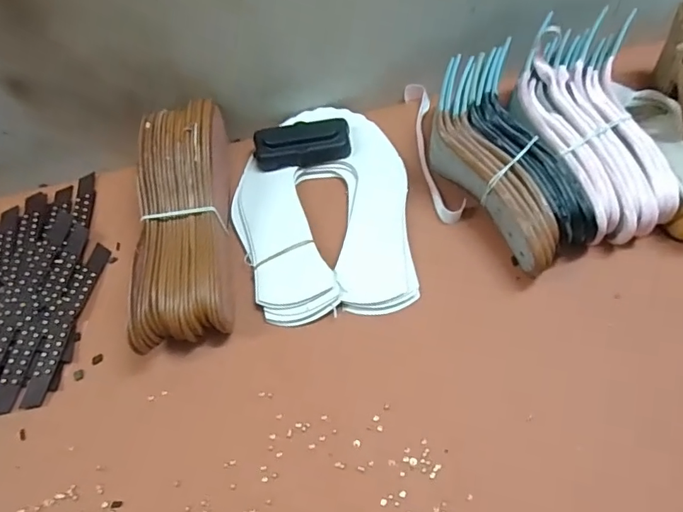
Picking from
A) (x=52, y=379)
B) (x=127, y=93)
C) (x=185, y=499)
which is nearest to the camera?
(x=185, y=499)

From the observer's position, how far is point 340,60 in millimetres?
561

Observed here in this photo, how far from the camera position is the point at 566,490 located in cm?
41.8

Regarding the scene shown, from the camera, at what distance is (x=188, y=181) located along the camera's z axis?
1.589 feet

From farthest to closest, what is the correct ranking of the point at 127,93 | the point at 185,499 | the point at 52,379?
the point at 127,93 > the point at 52,379 > the point at 185,499

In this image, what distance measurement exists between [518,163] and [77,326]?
1.499 ft

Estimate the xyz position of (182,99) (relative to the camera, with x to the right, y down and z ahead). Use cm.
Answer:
(-17.1, -16.8, 53.0)

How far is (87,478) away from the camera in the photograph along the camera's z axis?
422 millimetres

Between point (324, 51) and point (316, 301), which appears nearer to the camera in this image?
point (316, 301)

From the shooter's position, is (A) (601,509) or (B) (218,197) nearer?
(A) (601,509)

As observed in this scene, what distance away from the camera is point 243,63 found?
0.524m

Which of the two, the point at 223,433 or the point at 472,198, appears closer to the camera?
the point at 223,433

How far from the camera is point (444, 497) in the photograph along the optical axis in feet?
1.321

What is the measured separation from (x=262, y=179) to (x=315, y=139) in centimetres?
7.2

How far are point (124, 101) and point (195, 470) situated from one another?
379mm

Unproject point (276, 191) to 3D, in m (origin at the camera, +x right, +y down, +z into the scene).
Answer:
(-0.071, -0.070, 0.539)

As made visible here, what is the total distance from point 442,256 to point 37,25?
428 mm

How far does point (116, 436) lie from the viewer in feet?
1.438

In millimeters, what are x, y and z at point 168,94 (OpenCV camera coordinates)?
(-184, -172, 523)

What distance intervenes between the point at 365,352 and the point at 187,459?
0.595 ft

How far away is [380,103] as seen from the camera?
1.994ft

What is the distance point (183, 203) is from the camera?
48.3cm

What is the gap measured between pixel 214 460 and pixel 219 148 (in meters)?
0.306
